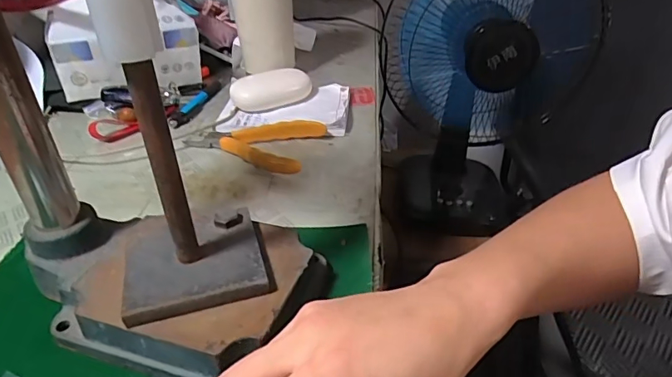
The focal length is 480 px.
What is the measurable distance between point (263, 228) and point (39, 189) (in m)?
0.14

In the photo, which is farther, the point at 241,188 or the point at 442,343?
the point at 241,188

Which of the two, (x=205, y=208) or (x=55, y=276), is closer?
(x=55, y=276)

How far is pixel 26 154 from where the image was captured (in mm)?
288

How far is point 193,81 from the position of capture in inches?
23.81

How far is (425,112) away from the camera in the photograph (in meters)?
0.76

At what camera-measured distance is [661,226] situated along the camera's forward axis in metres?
0.30

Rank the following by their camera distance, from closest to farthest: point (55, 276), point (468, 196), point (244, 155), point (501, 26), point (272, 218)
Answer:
point (55, 276) → point (272, 218) → point (244, 155) → point (501, 26) → point (468, 196)

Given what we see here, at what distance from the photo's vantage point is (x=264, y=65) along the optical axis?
2.025 feet

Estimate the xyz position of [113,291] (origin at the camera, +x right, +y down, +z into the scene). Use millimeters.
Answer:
(-130, 60, 280)

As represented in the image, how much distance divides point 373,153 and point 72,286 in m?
0.29

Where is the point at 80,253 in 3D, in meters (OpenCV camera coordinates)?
(-0.170, 0.043, 0.319)

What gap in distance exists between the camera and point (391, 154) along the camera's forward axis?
43.28 inches

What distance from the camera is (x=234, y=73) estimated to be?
2.235ft

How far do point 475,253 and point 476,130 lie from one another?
52.4cm

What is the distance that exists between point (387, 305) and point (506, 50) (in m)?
0.55

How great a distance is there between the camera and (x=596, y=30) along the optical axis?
2.272 feet

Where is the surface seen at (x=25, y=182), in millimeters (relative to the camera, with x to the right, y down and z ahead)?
(-189, -4, 293)

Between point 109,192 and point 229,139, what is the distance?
4.78 inches

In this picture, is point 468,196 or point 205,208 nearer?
point 205,208

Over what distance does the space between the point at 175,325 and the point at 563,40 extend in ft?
2.15

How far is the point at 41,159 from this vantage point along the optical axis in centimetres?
29.6

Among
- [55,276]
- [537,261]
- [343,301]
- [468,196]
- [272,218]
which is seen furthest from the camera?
[468,196]
